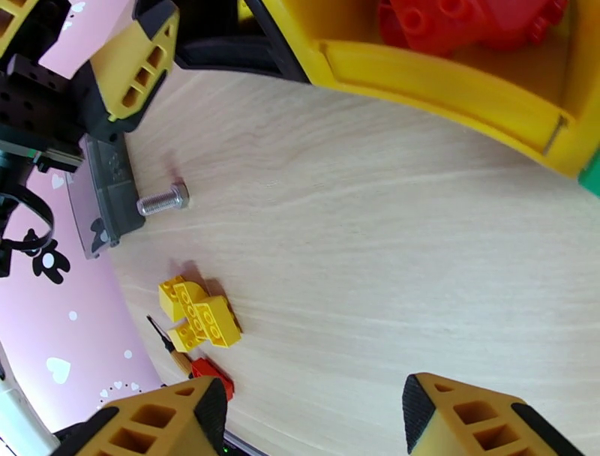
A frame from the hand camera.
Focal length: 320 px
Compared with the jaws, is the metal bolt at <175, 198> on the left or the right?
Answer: Hmm, left.
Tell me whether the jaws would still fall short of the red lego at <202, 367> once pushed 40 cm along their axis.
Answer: No
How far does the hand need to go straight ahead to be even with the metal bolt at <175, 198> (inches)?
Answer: About 8.1 in, forward only.
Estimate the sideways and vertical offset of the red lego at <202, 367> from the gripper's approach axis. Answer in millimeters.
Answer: In the end effector's frame, pointing the fingers straight at the red lego at <202, 367> calls for a shift of 141 mm left and 239 mm down.
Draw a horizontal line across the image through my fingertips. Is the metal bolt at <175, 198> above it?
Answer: Yes.
